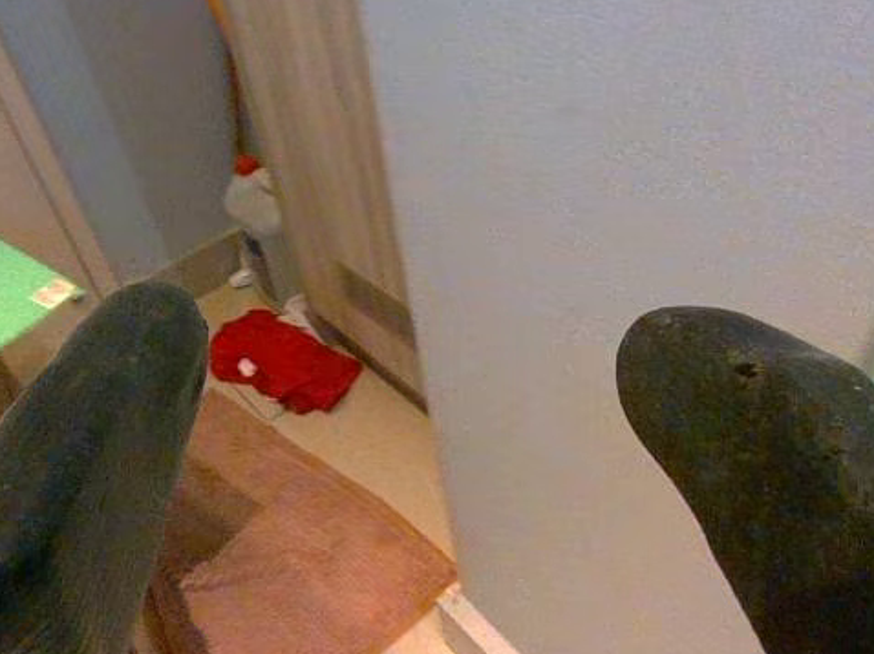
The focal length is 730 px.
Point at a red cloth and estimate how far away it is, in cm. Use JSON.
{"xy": [284, 362], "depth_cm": 111.7}
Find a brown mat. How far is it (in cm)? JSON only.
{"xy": [315, 552], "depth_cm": 90.3}
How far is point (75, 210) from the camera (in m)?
1.150
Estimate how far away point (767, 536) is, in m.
0.075
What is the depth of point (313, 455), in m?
1.021
